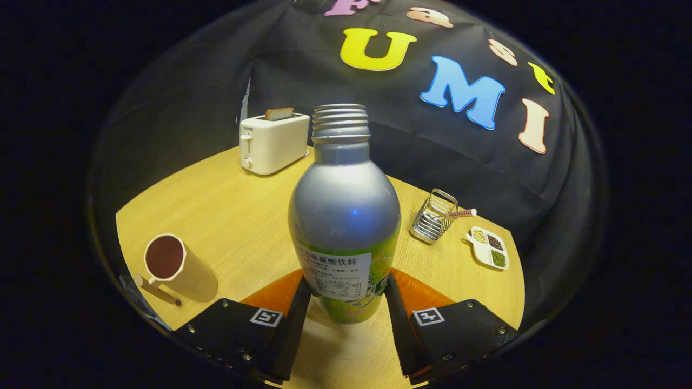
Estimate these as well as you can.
Please tell me the depth of the wooden table seen at (238, 216) as seen from the camera. In cm, please. 32.8
The spot at pixel (424, 227) — depth (cm)? 36.3
What depth would a depth sensor at the camera report for the orange coaster seen at (416, 289) (cm)? 10.3
Is the uncapped aluminium drink bottle seen at (344, 216) more than 3 cm from where the picture was taken? yes
I want the one farther from the camera, the spot at pixel (229, 302) or the toaster seen at (273, 141). toaster seen at (273, 141)
What's the depth of the spot at pixel (434, 286) in this frame (cm)? 26.7
What's the camera's distance to the spot at pixel (393, 74) (cm)? 48.8
